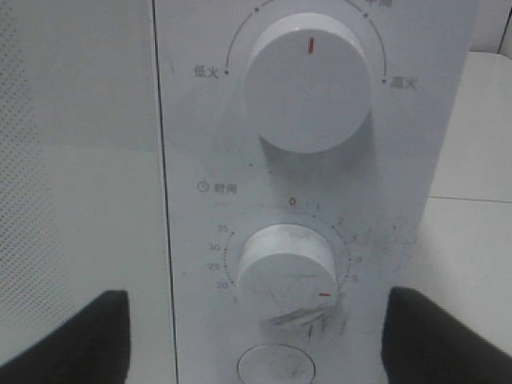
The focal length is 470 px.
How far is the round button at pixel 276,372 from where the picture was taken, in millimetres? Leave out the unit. 218
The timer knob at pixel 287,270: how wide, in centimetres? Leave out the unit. 3.6
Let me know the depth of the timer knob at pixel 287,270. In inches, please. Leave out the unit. 6.5
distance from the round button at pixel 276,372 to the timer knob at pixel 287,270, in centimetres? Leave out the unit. 7.5
